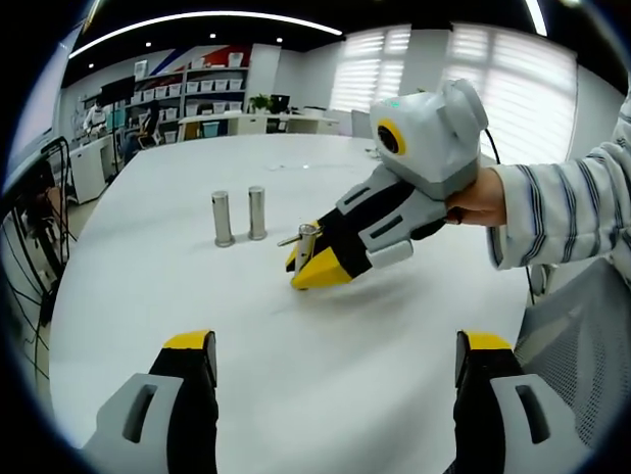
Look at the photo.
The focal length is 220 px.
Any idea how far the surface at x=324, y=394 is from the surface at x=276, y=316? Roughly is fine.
approx 8 cm
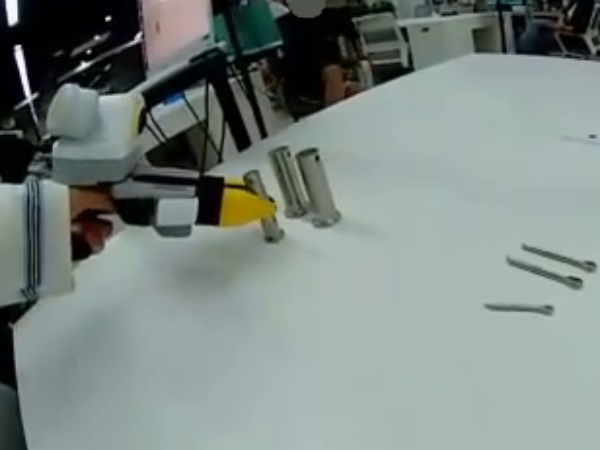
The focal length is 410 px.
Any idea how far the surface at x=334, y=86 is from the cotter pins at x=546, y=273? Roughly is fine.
approx 219 cm
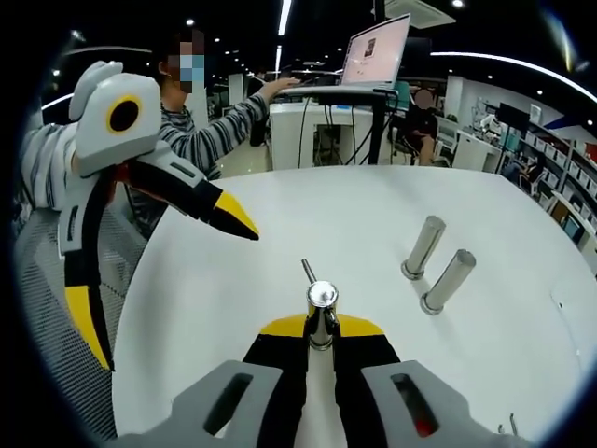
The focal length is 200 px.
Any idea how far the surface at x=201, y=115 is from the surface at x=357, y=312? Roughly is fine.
approx 438 cm
